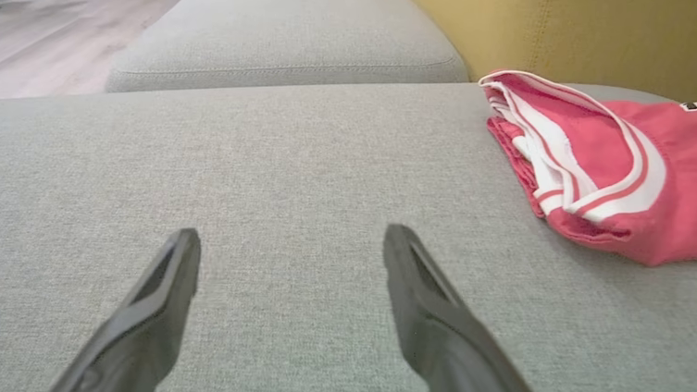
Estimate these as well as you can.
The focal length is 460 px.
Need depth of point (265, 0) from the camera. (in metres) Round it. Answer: 0.88 metres or so.
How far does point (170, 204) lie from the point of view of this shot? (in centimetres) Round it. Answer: The depth is 26 centimetres.
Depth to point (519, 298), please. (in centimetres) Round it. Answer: I'd say 22 centimetres.
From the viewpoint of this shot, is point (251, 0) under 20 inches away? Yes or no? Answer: No.
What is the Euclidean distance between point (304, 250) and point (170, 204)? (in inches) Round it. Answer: roughly 3 inches
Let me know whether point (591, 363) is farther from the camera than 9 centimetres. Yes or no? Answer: Yes.
